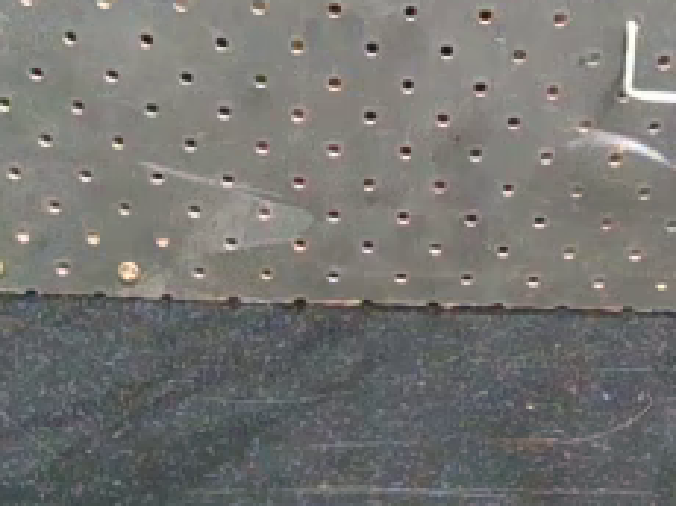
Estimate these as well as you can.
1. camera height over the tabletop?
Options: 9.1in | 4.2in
9.1in
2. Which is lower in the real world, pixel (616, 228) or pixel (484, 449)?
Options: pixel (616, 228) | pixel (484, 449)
pixel (484, 449)
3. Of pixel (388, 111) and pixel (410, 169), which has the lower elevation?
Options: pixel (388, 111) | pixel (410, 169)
pixel (410, 169)
